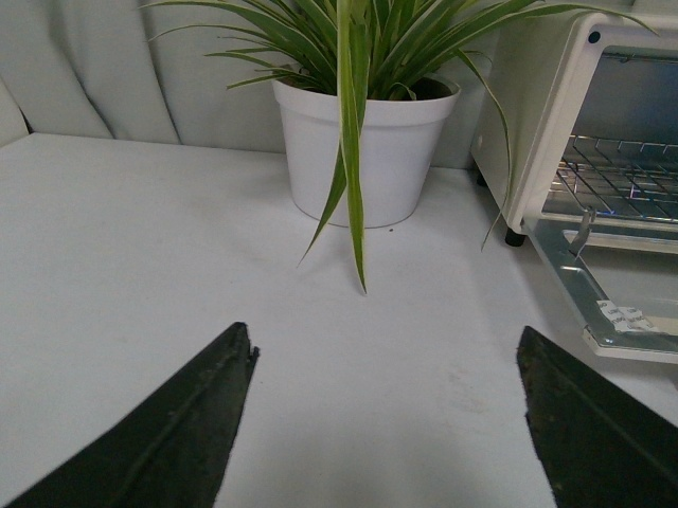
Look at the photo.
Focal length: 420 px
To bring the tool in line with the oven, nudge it right.
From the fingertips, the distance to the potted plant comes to 26.2 cm.
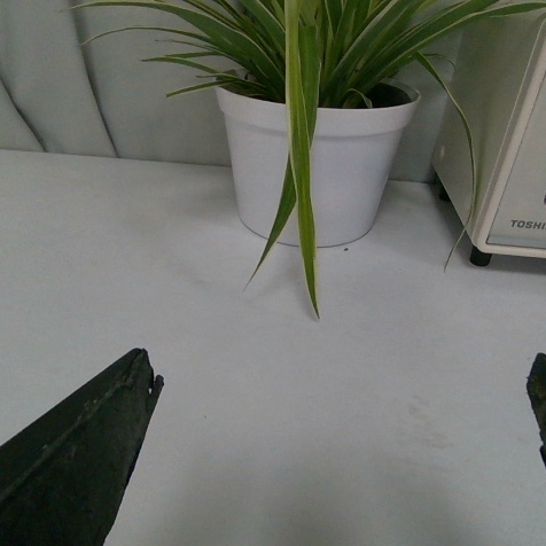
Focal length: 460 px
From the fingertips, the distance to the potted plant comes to 26.3 cm.
